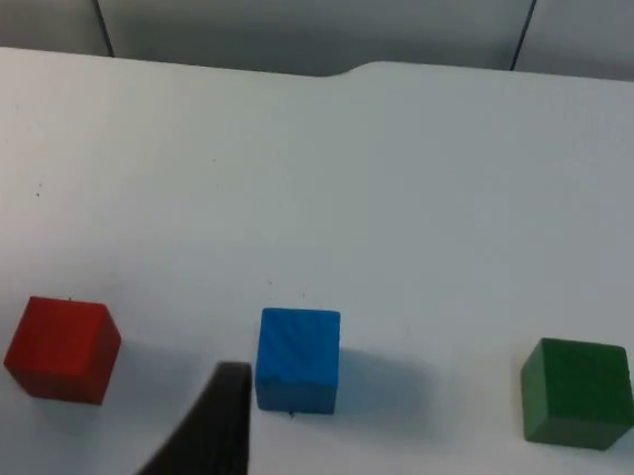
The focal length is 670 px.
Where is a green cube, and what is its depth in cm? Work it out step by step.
Pixel: (576, 391)
Endpoints: (572, 446), (583, 342)
Size in pixels = sqrt((583 - 572)^2 + (446 - 342)^2) = 105 px
True size ≈ 6.4 cm
Depth = focal length * true size / size in pixels = 670 * 6.4 / 105 = 40.8 cm
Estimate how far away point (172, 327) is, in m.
0.481
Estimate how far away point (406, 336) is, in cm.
47.2
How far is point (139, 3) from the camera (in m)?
0.673
